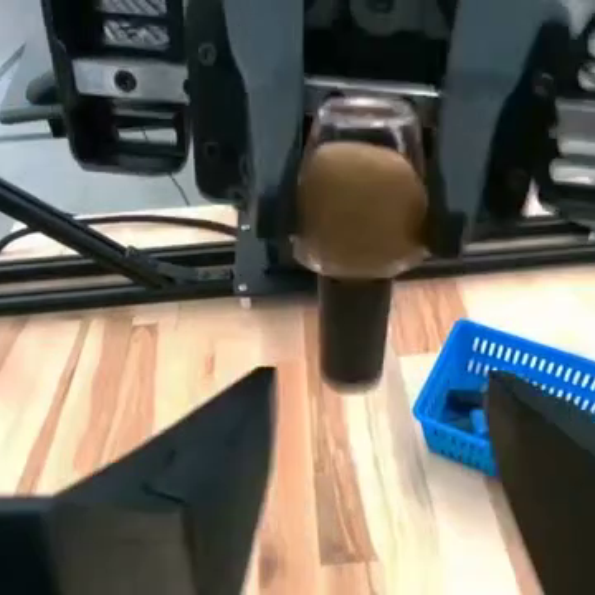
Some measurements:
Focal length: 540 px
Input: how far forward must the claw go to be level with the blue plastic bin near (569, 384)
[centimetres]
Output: Approx. 29.1 cm
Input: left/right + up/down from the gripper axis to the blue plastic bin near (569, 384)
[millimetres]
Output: 183 mm right; 164 mm down
